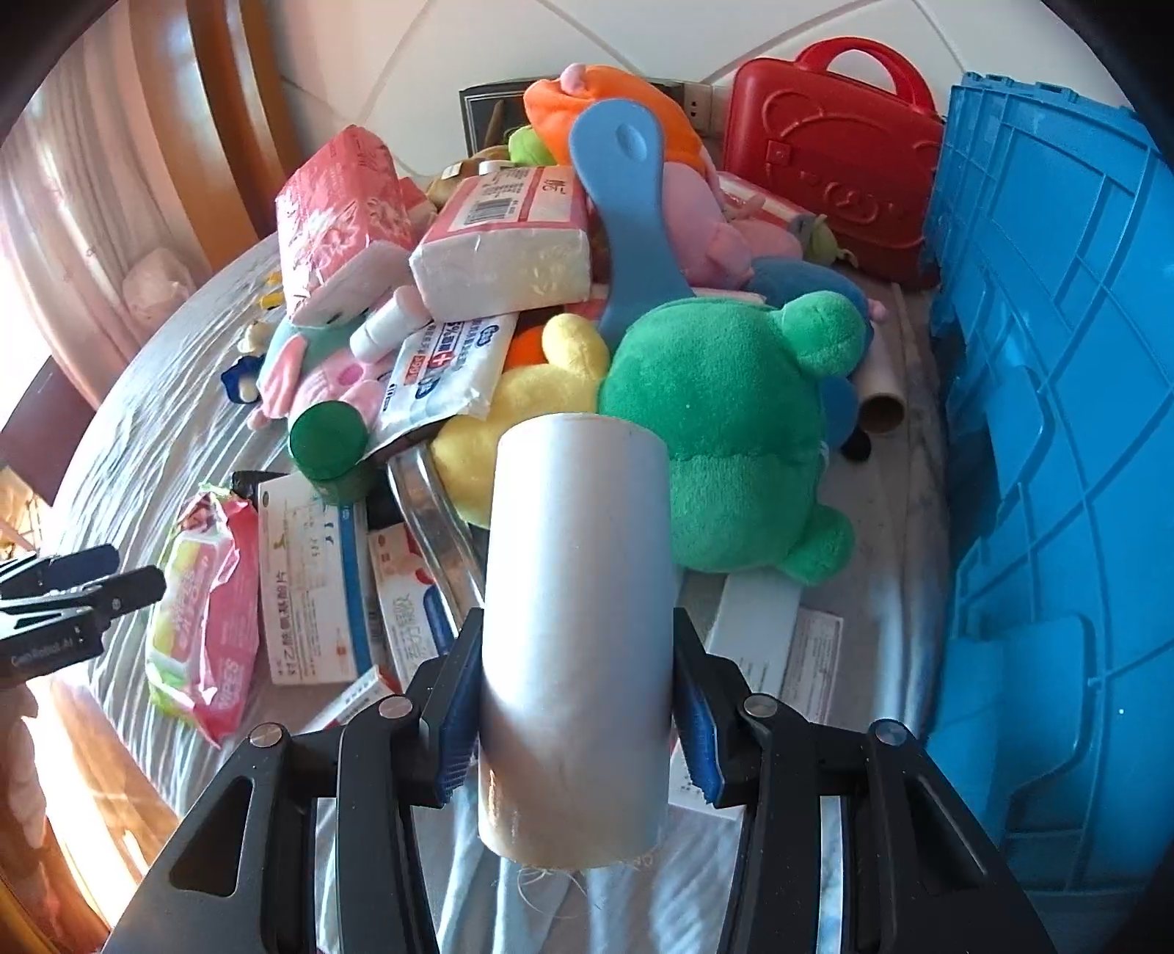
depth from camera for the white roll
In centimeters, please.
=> Roughly 8.8 cm
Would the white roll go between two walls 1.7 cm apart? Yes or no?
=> No
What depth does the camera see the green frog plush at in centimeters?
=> Roughly 15.4 cm
